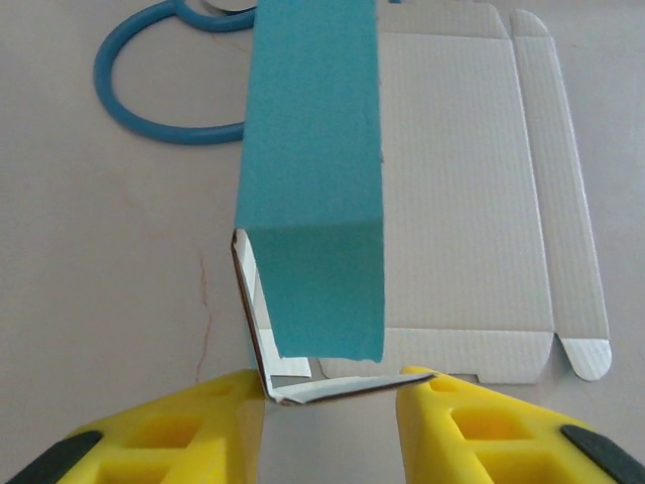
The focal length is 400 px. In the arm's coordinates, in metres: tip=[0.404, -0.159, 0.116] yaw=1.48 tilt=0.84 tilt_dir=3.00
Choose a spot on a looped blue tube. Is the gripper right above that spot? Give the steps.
Looped blue tube: pixel (166, 133)
Where the gripper would land: (318, 397)
Error right in the image ≈ -0.086 m
Error up in the image ≈ 0.142 m
Image right, in the arm's axes = (cos(yaw), sin(yaw)) = (cos(1.48), sin(1.48)) = (0.091, 0.996)
Image up, in the arm's axes = (-sin(yaw), cos(yaw)) = (-0.996, 0.091)
Move = error right × image right + error up × image up = -0.086 × (0.091, 0.996) + 0.142 × (-0.996, 0.091) = (-0.149, -0.073) m
New position = tip + move = (0.404, -0.159) + (-0.149, -0.073) = (0.255, -0.232) m
Distance to move = √((-0.149)² + (-0.073)²) = 0.166 m
Lined up (within 0.02 m)? 0.166 ≥ 0.02, so no
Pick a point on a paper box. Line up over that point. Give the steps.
Paper box: pixel (491, 266)
Where the gripper would land: (318, 397)
Error right in the image ≈ 0.095 m
Error up in the image ≈ 0.065 m
Image right, in the arm's axes = (cos(yaw), sin(yaw)) = (cos(1.48), sin(1.48)) = (0.091, 0.996)
Image up, in the arm's axes = (-sin(yaw), cos(yaw)) = (-0.996, 0.091)
Move = error right × image right + error up × image up = 0.095 × (0.091, 0.996) + 0.065 × (-0.996, 0.091) = (-0.056, 0.101) m
New position = tip + move = (0.404, -0.159) + (-0.056, 0.101) = (0.348, -0.058) m
Distance to move = √((-0.056)² + 0.101²) = 0.115 m
Lined up before moving (within 0.02 m)? 0.115 ≥ 0.02, so no
